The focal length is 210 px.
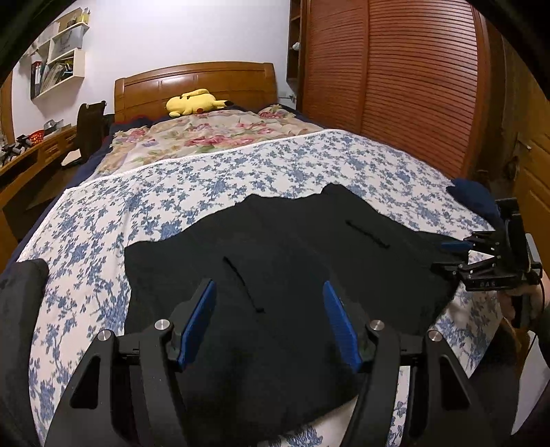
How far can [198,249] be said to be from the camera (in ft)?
1.000

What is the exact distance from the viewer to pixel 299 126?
106.0 cm

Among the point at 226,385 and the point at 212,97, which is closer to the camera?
the point at 226,385

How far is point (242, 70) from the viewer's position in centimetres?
142.4

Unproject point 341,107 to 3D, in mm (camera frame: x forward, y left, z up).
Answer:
(1096, -445, 775)

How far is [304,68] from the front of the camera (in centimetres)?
127.6

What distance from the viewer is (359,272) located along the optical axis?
10.61 inches

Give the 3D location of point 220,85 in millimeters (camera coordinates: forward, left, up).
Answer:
(1413, 404, 1218)

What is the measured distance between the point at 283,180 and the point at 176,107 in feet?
4.216

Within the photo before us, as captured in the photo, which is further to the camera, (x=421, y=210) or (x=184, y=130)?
(x=184, y=130)

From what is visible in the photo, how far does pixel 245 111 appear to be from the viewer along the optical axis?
1407 mm

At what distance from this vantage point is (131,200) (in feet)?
1.388

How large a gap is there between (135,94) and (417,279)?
1.972m

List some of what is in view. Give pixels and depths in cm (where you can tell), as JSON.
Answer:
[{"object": "slatted wardrobe", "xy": [412, 86], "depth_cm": 61.0}, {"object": "large black garment", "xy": [292, 248]}, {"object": "yellow plush toy", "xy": [194, 101], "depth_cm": 128.4}, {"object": "desk", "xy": [28, 155]}]

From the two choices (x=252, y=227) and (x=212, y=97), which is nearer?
(x=252, y=227)

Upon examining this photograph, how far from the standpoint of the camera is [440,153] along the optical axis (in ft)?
2.044

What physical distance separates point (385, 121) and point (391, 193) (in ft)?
2.022

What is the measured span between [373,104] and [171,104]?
1354 millimetres
